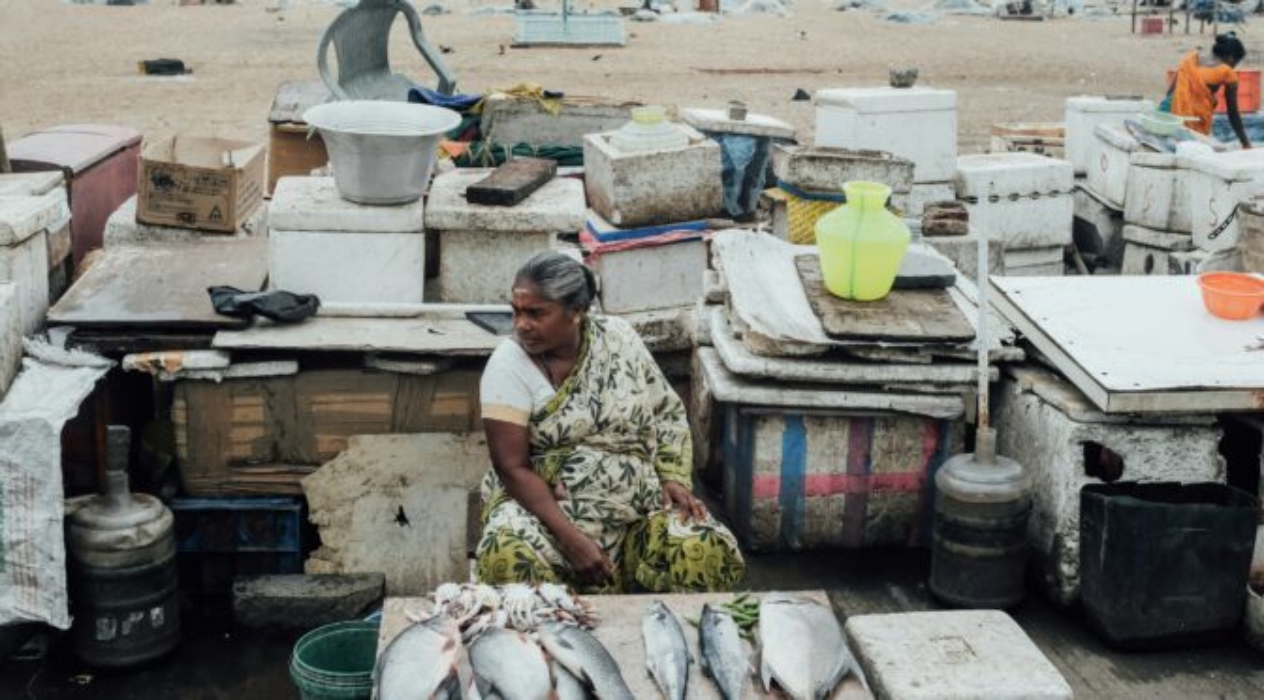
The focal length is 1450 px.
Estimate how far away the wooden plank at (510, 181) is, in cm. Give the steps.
Edge pixels: (478, 205), (547, 159)
True span ≈ 33.7 cm
Apparent span = √((547 - 478)² + (205 - 159)²) = 83 px
Depth = focal length · true span / apparent span = 1450 · 33.7 / 83 = 588.7 cm
